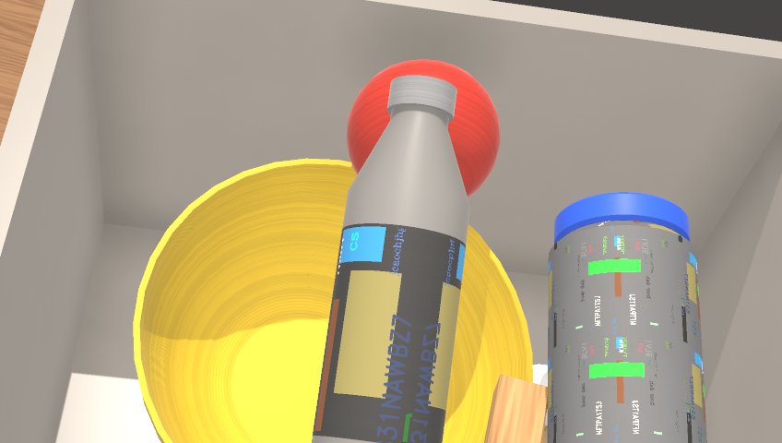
Please estimate how far the bottle located at x=397, y=280 lies from the jar located at x=624, y=324. I need it in inches. A rough figure will do. Spell it out.
four inches

Where along the depth axis is the jar located at x=624, y=324, counting from the camera, in inches? A rough figure will do. Spell it out.
twenty-one inches

Which of the bottle located at x=397, y=280 and the spot at pixel x=732, y=173 is the camera farther from?
the spot at pixel x=732, y=173

The spot at pixel x=753, y=188 is how far from the camera, in inches? A rough figure will do. Spell it out.
twenty-six inches

The spot at pixel x=719, y=16 from the spot at pixel x=732, y=173, distance, in inches? A rough figure will do. Spell it out.
twenty-three inches

Give me the direct distance from the spot at pixel x=198, y=293 to the spot at pixel x=5, y=233. I need it in inches. A rough figure will do. Spell it out.
six inches

hey which is further back, the spot at pixel x=719, y=16 or the spot at pixel x=5, y=233
the spot at pixel x=719, y=16

